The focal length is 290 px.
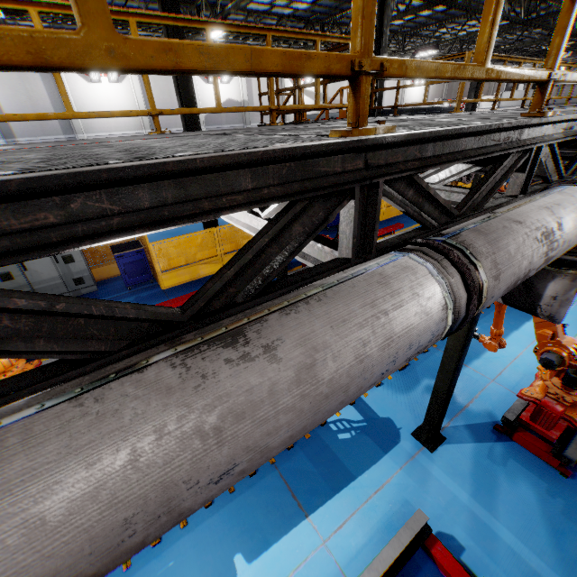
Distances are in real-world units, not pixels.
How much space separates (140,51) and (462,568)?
185 inches

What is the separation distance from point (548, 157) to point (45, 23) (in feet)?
74.5

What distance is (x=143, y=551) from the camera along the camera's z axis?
3389 millimetres

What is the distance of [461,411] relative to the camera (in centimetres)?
474

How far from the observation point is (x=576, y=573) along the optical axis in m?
3.04

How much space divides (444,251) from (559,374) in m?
4.57

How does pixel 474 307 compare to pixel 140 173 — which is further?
pixel 474 307

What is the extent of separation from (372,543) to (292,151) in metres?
4.25

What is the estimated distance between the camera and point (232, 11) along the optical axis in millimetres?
11211

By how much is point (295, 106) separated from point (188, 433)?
19.1 feet

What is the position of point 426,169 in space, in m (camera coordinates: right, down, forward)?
(0.78, -0.68, 1.63)

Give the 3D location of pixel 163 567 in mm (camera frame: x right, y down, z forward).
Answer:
(-1409, 3149, 3256)

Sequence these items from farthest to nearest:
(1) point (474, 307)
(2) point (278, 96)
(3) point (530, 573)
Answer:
(2) point (278, 96) > (3) point (530, 573) > (1) point (474, 307)

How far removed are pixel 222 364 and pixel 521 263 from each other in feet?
5.45

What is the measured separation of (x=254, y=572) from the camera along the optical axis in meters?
3.18

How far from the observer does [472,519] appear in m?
3.49

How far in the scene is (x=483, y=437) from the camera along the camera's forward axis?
4348mm

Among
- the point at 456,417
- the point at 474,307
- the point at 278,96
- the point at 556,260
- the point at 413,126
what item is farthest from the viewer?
the point at 278,96

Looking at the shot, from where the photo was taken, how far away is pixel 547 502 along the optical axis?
3.60 m

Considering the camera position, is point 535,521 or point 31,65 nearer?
point 31,65

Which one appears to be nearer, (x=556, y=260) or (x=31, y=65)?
(x=31, y=65)

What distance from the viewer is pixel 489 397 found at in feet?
16.2

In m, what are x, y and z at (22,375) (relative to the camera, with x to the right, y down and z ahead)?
(-0.89, 0.29, 0.96)
